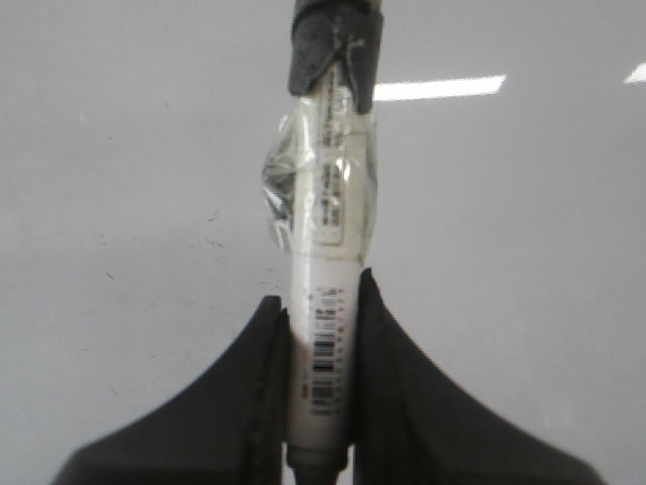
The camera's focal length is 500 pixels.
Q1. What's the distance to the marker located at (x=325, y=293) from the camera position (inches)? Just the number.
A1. 4.1

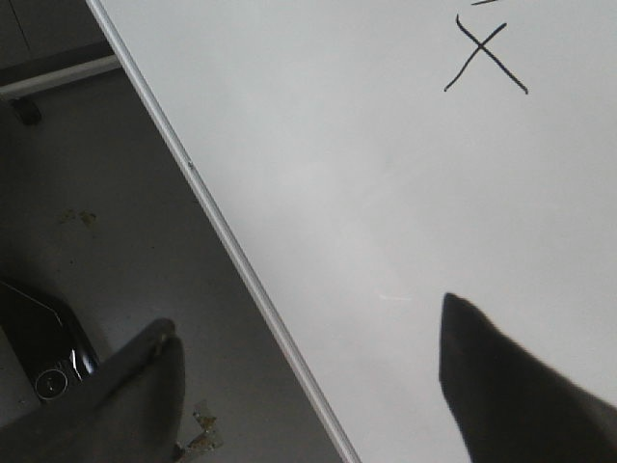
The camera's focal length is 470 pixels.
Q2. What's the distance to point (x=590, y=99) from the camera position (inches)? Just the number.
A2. 10.1

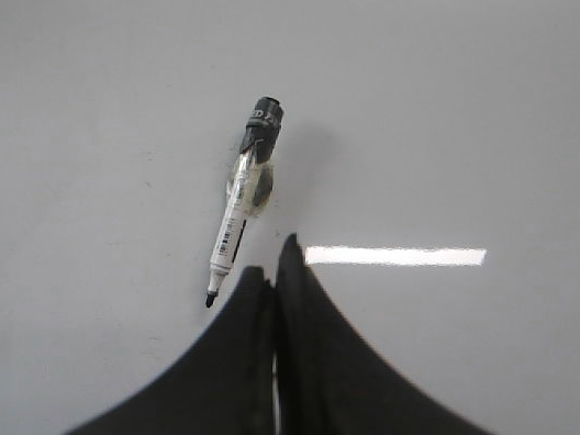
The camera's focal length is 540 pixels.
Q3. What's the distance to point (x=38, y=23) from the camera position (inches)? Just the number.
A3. 14.9

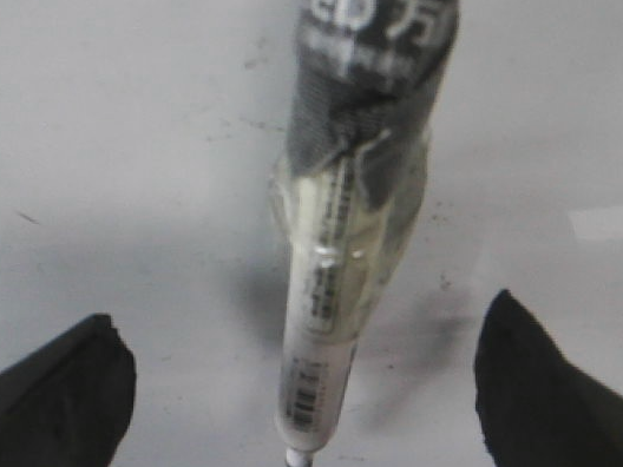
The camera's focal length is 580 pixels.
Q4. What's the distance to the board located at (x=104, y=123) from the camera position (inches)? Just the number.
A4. 4.3

